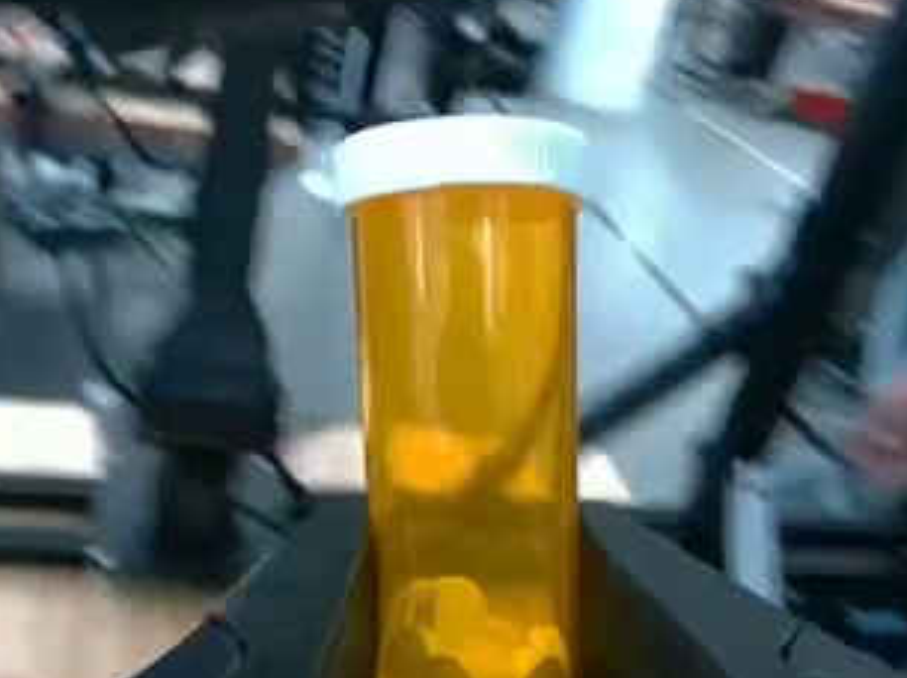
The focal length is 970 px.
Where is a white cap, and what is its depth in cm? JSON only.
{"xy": [456, 150], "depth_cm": 9.3}
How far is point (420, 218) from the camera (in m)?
0.094
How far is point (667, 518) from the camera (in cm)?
71.5
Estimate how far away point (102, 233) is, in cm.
255.4
